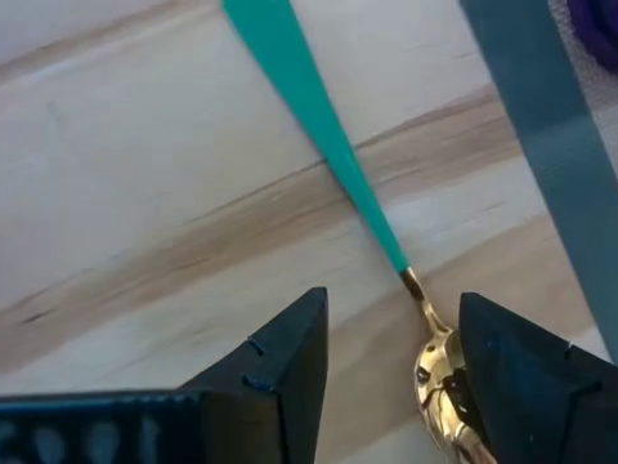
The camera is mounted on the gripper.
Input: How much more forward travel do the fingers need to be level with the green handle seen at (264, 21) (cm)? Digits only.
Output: 3.0
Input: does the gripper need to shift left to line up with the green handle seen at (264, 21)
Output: yes
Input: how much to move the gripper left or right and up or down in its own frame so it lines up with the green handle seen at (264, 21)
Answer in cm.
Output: left by 3.7 / up by 7.2
